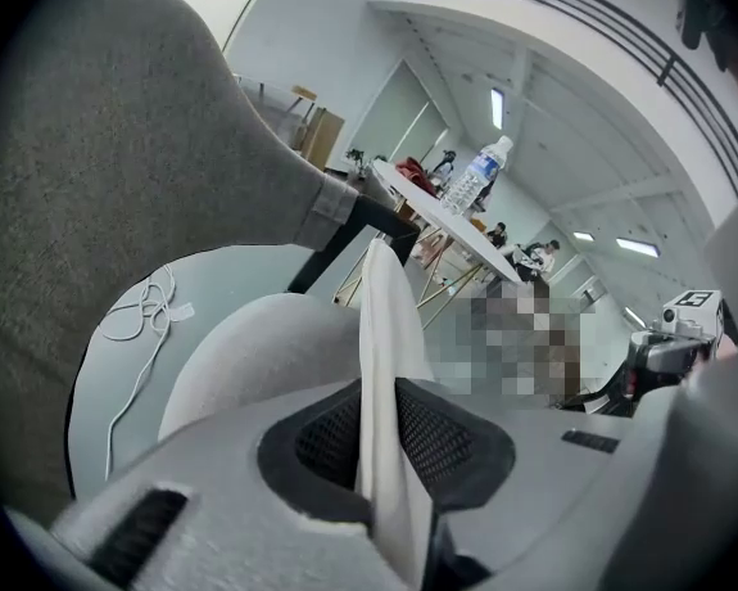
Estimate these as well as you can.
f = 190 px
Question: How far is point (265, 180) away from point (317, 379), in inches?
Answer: 10.0 in

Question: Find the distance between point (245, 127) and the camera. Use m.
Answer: 0.134 m

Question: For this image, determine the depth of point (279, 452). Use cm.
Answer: 4.7 cm

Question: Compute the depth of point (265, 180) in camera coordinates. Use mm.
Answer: 182 mm

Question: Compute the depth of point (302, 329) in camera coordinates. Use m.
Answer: 0.272 m

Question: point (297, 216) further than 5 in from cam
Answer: Yes

